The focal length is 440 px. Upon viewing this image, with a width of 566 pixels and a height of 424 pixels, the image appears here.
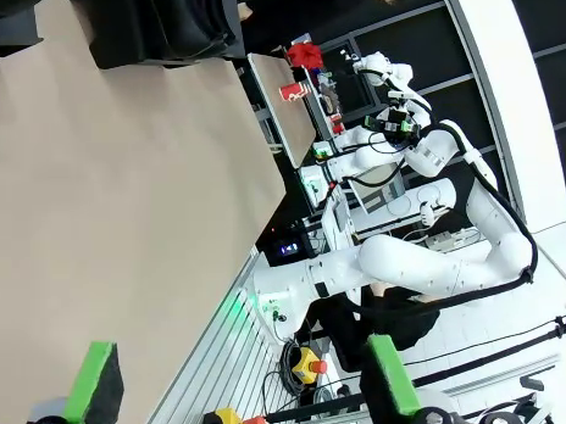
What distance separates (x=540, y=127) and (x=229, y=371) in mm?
4490

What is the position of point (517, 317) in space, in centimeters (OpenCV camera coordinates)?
(202.6, 87.5, 335.4)

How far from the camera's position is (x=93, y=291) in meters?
0.40

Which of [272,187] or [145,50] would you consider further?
[272,187]

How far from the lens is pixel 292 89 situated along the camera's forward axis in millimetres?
2395

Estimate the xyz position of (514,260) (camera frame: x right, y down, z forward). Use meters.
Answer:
(0.549, 0.108, 0.947)

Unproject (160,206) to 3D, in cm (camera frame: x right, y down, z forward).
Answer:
(-16.4, -0.8, 57.8)

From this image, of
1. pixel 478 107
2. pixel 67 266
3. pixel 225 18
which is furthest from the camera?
pixel 478 107

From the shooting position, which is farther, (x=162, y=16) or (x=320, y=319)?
(x=320, y=319)

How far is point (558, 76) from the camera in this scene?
390.8cm

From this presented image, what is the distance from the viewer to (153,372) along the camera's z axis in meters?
0.44

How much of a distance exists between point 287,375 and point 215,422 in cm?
45.1

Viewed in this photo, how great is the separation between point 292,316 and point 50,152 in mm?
842

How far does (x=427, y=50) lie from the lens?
14.430 ft

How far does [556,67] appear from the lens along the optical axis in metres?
3.88

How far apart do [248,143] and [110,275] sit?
68.4cm

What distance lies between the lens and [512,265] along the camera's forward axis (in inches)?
37.29

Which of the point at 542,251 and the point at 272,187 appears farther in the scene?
the point at 542,251

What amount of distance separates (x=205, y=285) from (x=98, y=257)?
0.734ft

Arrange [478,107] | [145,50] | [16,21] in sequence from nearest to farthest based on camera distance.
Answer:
1. [16,21]
2. [145,50]
3. [478,107]

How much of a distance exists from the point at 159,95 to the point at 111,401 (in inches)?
25.01

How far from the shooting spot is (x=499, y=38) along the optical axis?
3959mm

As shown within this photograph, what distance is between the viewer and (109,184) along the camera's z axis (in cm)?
48.2
